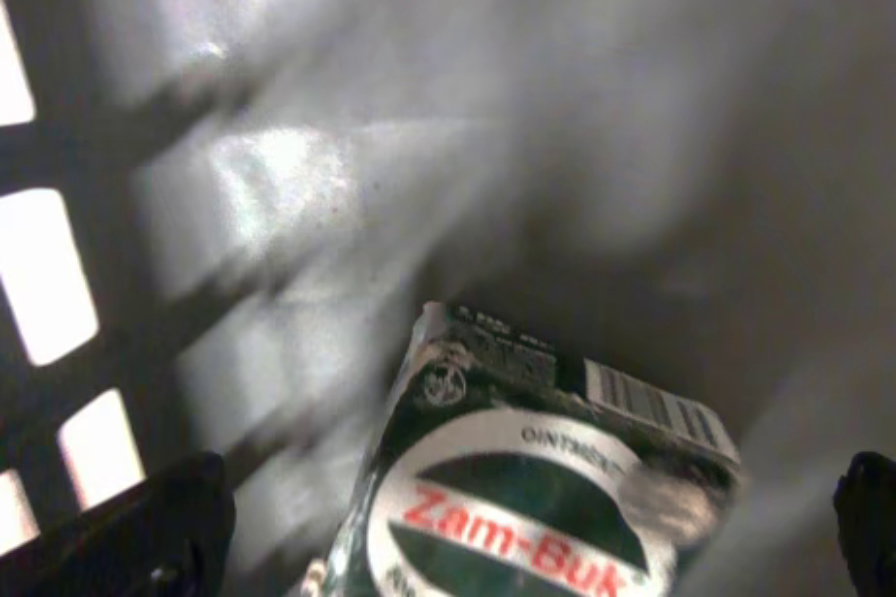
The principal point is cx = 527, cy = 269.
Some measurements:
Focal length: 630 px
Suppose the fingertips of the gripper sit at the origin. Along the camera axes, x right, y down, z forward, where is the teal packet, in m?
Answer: (0.005, 0.000, 0.009)
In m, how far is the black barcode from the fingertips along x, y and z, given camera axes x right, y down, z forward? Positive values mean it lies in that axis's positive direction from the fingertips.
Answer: (0.019, -0.010, 0.027)
